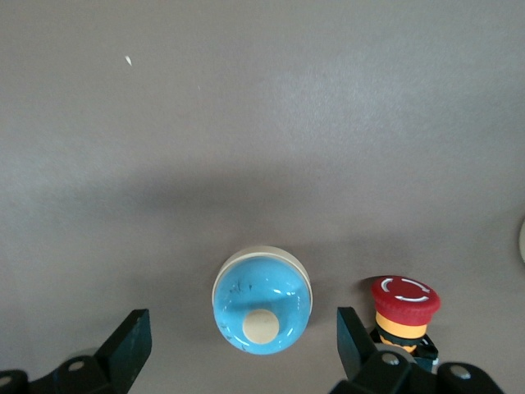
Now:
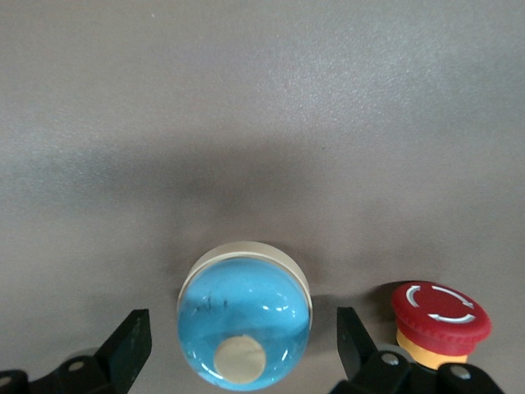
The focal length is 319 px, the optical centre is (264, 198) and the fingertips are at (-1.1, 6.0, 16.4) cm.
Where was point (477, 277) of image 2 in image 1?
[436, 273]
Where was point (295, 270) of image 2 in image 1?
[299, 266]
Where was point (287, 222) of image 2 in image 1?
[292, 231]
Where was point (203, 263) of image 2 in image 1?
[232, 261]
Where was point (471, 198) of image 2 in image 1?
[428, 213]
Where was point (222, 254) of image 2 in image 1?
[245, 254]
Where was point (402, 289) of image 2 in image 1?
[378, 281]
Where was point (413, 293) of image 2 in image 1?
[386, 283]
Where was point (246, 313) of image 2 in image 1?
[265, 295]
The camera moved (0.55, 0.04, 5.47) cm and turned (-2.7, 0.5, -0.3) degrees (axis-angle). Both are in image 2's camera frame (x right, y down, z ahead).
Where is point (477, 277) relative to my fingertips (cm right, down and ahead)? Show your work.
Match in image 1: (436, 273)
Lens distortion: small
With the camera's turn undone = (436, 273) rotated by (2.7, -0.5, 0.3) degrees = (430, 258)
Shift in x = 430 - 477 = -47 px
Pixels from centre = 430 - 264 = 166 px
Depth = (focal length * move right - pixels from centre * move ahead) / shift = (319 * 0.55 - 166 * 5.47) / (-47) = (175.45 - 908.02) / (-47) = -732.57 / (-47) = 15.6 cm
Right of the camera ~ 10.6 cm
Down from the camera ~ 3.9 cm
Offset = (right, down, depth) - fingertips = (10.6, 3.9, 15.6) - (-1.1, 6.0, 16.4) = (11.7, -2.1, -0.8) cm
Between the fingers? no
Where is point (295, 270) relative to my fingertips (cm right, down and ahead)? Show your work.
Match in image 1: (299, 266)
Lens distortion: small
With the camera's turn undone = (299, 266) rotated by (2.7, -0.5, 0.3) degrees = (296, 251)
Shift in y = 251 - 270 = -19 px
Pixels from centre = 251 - 198 = 53 px
Depth = (focal length * move down - pixels from centre * move ahead) / shift = (319 * 0.04 - 53 * 5.47) / (-19) = (12.76 - 289.91) / (-19) = -277.15 / (-19) = 14.6 cm
Right of the camera = (x - centre x) * depth / focal length = (295 - 264) * 14.6 / 319 = 1.4 cm
Down from the camera = (y - centre y) * depth / focal length = (270 - 198) * 14.6 / 319 = 3.3 cm
Offset = (right, down, depth) - fingertips = (1.4, 3.3, 14.6) - (-1.1, 6.0, 16.4) = (2.5, -2.7, -1.8) cm
Between the fingers? no
